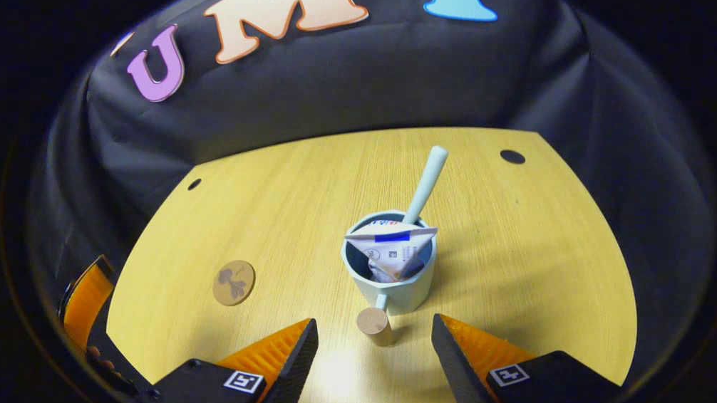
Tell me the distance from the viewpoint to the point at 492,213.
(A) 16.0 centimetres
(B) 54.0 centimetres
(C) 8.7 centimetres
(D) 29.4 centimetres
-> (D) 29.4 centimetres
depth from camera for the small round brown coaster at 234,282
(A) 263.3 centimetres
(B) 28.8 centimetres
(C) 125.9 centimetres
(D) 60.2 centimetres
-> (B) 28.8 centimetres
From this vantage point, how far off is the yellow wood-grain desktop at 501,263?
(A) 14.7 centimetres
(B) 36.8 centimetres
(C) 9.3 centimetres
(D) 23.2 centimetres
-> (D) 23.2 centimetres
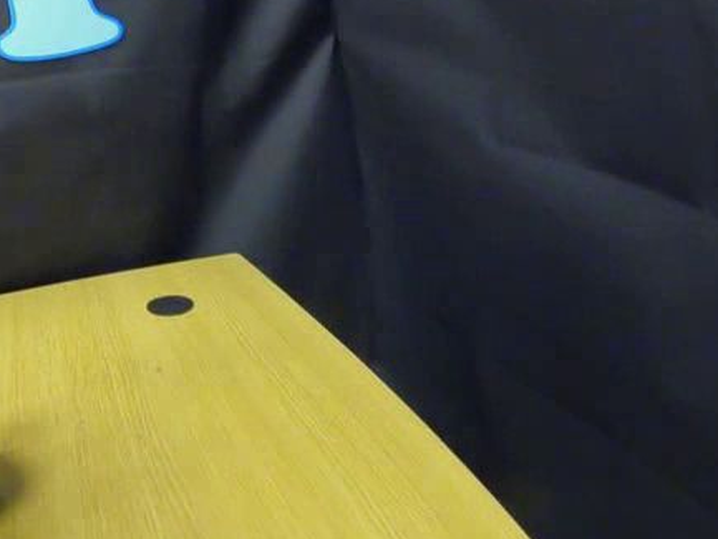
Tell me the distance from the viewpoint to the point at 494,272.
(A) 76.1 centimetres
(B) 34.5 centimetres
(C) 51.3 centimetres
-> (A) 76.1 centimetres
depth from camera for the point at 206,45
(A) 70.4 centimetres
(B) 120.7 centimetres
(C) 41.1 centimetres
(D) 24.0 centimetres
-> (A) 70.4 centimetres
From this vantage point, how far off is the point at 426,307?
(A) 88.0 centimetres
(B) 58.9 centimetres
-> (A) 88.0 centimetres
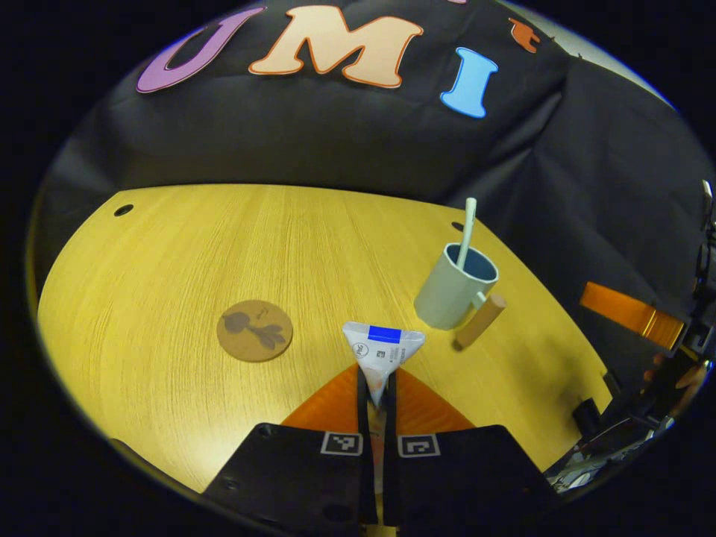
Tell me the distance from the viewpoint to the coaster at 253,330.
(A) 43.9 centimetres
(B) 24.3 centimetres
-> (B) 24.3 centimetres
depth from camera for the cup at 452,291
(A) 42.4 centimetres
(B) 26.1 centimetres
-> (B) 26.1 centimetres
From this vantage point, how far off is the point at 385,377?
(A) 12.0 centimetres
(B) 5.9 centimetres
-> (A) 12.0 centimetres
